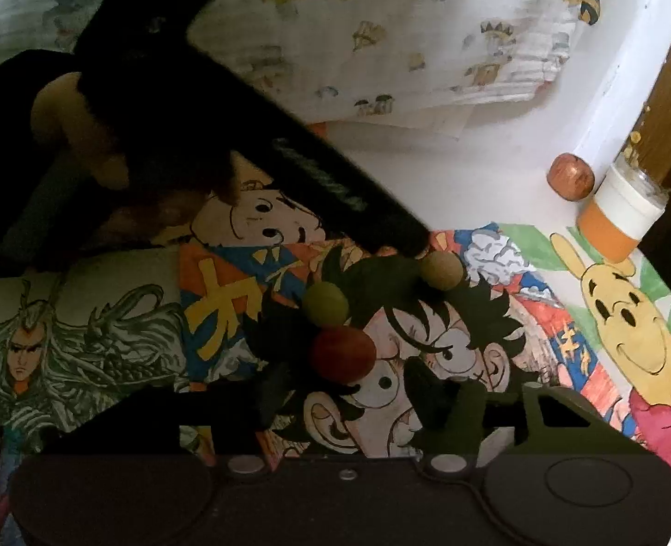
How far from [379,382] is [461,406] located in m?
0.109

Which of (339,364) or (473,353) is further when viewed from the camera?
(473,353)

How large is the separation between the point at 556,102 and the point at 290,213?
37.5 centimetres

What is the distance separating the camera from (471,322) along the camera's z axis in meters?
0.219

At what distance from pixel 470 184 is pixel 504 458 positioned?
0.341m

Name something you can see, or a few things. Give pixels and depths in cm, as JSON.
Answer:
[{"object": "red fruit", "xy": [343, 354], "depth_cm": 16.4}, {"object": "tan round fruit", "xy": [442, 271], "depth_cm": 21.9}, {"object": "patterned cloth", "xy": [390, 46], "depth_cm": 24.9}, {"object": "green fruit", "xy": [326, 303], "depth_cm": 18.7}]

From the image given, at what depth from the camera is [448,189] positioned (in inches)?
12.88

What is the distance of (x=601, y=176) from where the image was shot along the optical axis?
0.379 meters

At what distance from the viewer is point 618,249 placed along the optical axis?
0.969 feet

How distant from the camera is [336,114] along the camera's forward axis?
0.290 metres

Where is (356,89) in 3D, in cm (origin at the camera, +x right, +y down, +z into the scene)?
(1.7, -16.3, 27.5)

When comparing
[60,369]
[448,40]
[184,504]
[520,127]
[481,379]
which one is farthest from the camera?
[520,127]

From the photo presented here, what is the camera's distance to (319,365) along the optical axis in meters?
0.167

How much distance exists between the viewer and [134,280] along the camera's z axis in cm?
18.6

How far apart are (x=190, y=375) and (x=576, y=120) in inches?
21.28

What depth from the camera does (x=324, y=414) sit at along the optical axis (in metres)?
0.163

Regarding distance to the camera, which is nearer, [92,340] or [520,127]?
[92,340]

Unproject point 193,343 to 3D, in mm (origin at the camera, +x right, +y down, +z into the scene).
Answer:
(-76, 37, 170)
